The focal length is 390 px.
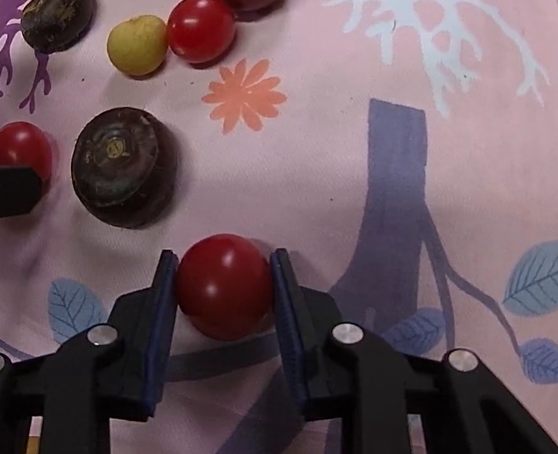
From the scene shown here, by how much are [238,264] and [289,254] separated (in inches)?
1.14

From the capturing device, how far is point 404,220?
0.438ft

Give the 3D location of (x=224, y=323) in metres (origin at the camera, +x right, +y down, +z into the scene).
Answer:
(-0.015, 0.028, 0.109)

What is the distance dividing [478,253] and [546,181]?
4.4 cm

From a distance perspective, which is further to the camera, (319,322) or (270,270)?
(270,270)

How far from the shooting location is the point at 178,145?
0.474 ft

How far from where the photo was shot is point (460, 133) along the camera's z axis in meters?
0.137

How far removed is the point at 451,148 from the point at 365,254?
5.3 cm

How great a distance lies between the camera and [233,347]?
0.421ft

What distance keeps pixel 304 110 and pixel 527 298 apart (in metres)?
0.114

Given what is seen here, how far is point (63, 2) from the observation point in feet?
0.464

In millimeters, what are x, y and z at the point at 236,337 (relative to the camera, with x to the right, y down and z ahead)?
(-12, 34, 115)

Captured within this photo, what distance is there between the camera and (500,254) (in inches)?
5.01

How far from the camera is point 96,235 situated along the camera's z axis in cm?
13.9

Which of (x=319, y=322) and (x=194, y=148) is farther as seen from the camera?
(x=194, y=148)

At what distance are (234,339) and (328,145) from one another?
7.6 cm

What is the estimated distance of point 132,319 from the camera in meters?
0.085

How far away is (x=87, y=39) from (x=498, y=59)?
198 mm

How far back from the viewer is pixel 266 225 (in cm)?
13.7

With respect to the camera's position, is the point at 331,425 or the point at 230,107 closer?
the point at 331,425

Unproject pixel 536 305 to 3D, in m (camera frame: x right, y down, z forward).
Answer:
(0.098, 0.033, 0.121)

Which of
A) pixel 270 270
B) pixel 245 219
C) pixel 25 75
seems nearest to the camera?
pixel 270 270

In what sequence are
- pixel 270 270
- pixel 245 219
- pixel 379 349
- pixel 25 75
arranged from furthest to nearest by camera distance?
pixel 25 75
pixel 245 219
pixel 270 270
pixel 379 349
